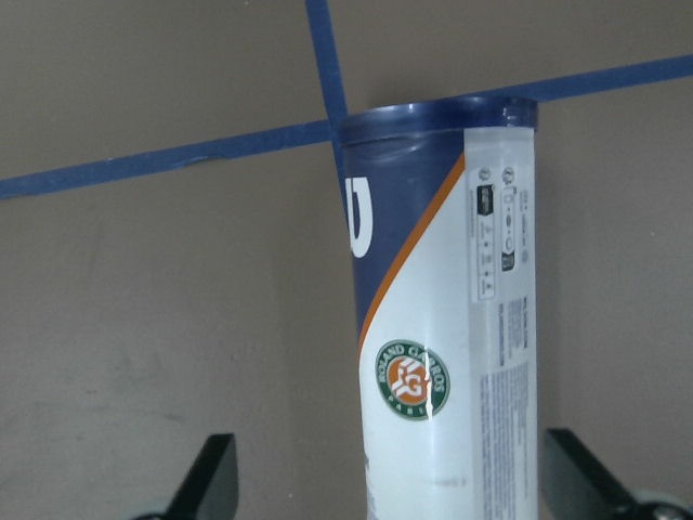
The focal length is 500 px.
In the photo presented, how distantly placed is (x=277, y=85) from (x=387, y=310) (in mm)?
118

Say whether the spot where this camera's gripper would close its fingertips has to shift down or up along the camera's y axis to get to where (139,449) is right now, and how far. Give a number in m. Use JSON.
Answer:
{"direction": "down", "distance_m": 0.036}

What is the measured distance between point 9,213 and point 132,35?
100mm

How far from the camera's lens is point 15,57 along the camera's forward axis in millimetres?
222

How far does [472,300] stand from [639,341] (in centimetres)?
13.5

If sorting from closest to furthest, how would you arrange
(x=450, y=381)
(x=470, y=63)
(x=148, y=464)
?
1. (x=450, y=381)
2. (x=470, y=63)
3. (x=148, y=464)

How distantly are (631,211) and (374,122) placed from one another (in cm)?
15.2

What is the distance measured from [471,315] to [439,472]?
2.43 inches

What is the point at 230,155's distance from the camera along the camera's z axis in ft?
0.764

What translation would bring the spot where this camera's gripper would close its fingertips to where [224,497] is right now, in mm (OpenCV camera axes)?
(-45, 4, -28)

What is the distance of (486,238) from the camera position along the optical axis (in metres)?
0.173

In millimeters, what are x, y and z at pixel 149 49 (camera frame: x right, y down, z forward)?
(-88, -95, 224)

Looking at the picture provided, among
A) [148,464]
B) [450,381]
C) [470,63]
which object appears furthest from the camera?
[148,464]

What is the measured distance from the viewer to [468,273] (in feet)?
0.570

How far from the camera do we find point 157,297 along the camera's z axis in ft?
0.789

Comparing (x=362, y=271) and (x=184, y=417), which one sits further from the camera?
(x=184, y=417)

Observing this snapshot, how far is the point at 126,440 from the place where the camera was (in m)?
0.250

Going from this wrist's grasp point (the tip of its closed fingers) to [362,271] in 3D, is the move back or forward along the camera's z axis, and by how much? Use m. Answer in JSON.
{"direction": "forward", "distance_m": 0.027}

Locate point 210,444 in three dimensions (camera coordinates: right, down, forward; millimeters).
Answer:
(-38, 50, 138)

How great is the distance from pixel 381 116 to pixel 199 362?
0.493ft

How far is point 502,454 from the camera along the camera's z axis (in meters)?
0.187

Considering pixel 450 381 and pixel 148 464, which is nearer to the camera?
pixel 450 381

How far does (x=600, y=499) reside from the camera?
11.1cm

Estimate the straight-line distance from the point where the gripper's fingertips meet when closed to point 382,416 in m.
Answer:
0.034

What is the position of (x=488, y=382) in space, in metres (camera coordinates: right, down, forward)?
(0.051, 0.044, 0.181)

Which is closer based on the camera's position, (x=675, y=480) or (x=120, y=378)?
(x=120, y=378)

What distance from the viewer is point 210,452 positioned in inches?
5.23
